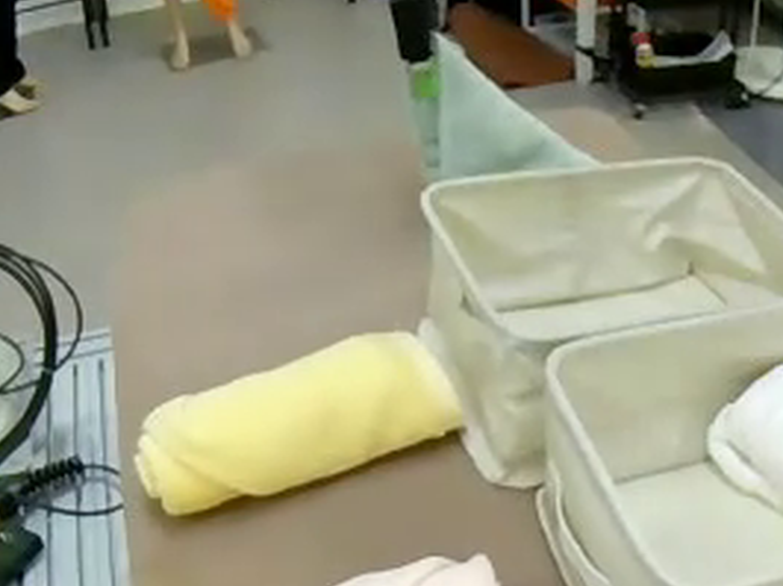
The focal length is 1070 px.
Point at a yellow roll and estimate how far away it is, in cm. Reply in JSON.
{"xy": [278, 431], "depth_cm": 72.9}
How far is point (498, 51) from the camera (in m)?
3.498
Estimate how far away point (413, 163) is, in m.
1.145
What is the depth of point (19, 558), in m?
0.898
